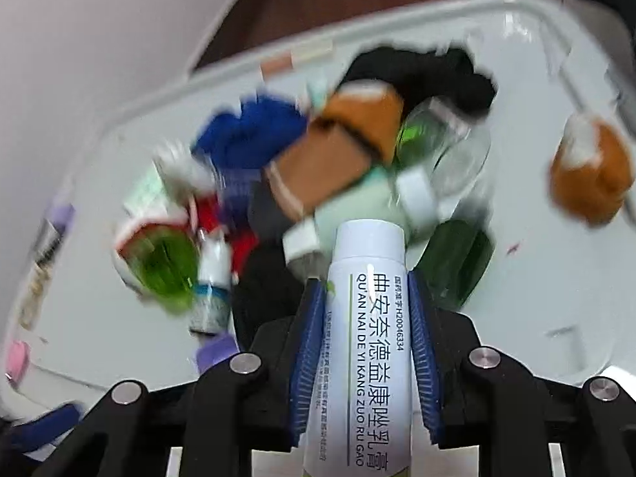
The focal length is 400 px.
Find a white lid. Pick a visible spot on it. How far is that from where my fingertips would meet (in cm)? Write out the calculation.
Where the fingertips would meet: pixel (369, 299), depth ≈ 12.9 cm
White lid: pixel (367, 237), depth ≈ 13.0 cm
Forward = object depth − fingertip depth = 13.0 − 12.9 = 0.1 cm
Right of the fingertips ≈ -0.1 cm
Down from the fingertips ≈ -2.1 cm
Distance = √(forward² + right² + down²) = √(0.1² + (-0.1)² + (-2.1)²) = 2.1 cm
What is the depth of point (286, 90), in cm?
39.2
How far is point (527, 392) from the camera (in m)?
0.065
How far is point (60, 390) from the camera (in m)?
0.243
